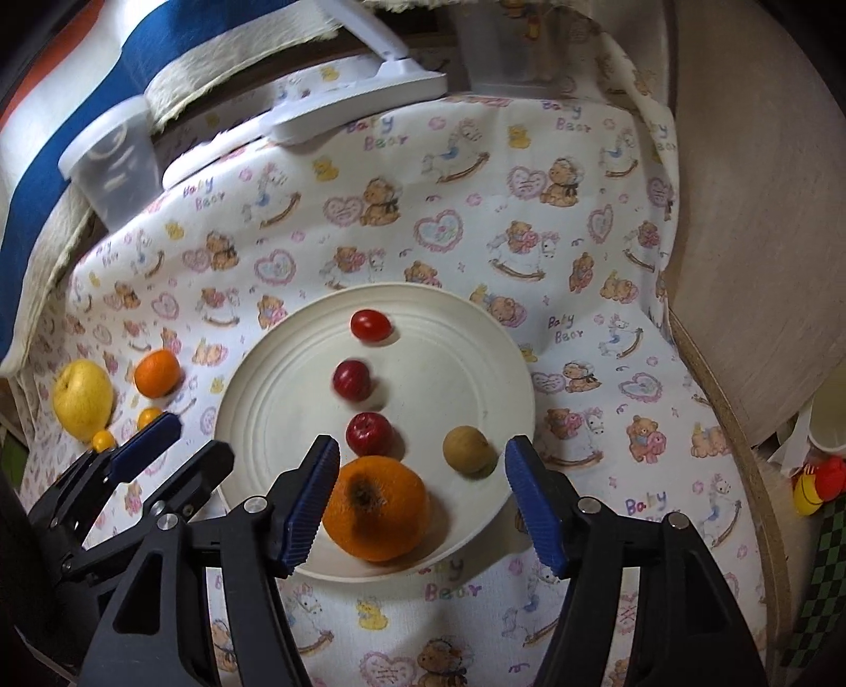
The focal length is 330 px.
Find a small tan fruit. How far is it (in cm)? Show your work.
Location: (468, 452)
Edges: (449, 464), (484, 436)
Span in the image = √((484 - 449)² + (464 - 436)²) = 45 px
Real span ≈ 2.2 cm
Distance = focal length · real span / span in the image = 330 · 2.2 / 45 = 16.1 cm
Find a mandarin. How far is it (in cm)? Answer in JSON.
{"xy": [377, 509], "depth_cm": 12.0}
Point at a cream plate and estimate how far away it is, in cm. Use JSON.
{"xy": [448, 368], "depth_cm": 20.5}
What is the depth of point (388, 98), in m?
0.160
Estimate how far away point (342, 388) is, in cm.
18.7
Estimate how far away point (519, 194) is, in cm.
20.3
